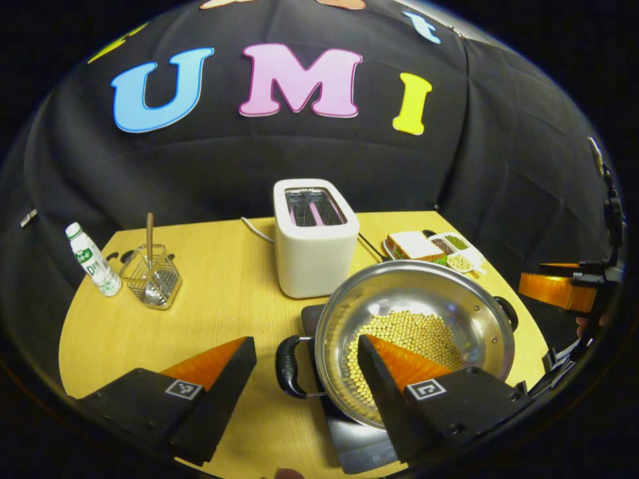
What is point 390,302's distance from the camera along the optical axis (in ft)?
0.912

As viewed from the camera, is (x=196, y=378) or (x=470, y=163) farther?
(x=470, y=163)

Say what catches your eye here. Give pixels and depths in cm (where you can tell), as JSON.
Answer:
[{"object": "white toaster", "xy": [315, 239], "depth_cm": 28.1}, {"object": "black induction cooktop", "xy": [363, 447]}, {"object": "wire basket", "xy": [151, 279]}, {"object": "small bottle", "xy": [94, 260]}, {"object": "steel pot", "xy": [413, 293], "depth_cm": 28.3}]

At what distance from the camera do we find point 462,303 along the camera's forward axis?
25.4 cm

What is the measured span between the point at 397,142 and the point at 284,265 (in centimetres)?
63.1

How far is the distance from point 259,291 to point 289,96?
0.589m

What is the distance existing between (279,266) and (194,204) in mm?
479

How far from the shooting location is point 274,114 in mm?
509

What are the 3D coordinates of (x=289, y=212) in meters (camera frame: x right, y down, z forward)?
(-0.047, -0.048, 0.325)

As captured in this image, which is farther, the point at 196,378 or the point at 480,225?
the point at 480,225

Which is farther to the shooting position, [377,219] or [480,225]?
[480,225]

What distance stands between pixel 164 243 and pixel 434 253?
66.3 centimetres

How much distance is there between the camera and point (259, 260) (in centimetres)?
45.2

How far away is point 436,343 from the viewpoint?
0.230m

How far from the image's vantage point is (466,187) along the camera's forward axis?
2.458ft

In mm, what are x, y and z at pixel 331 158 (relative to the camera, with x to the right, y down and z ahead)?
(40, -295, 640)

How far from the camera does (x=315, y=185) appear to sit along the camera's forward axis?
0.418 metres

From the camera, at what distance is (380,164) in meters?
0.690
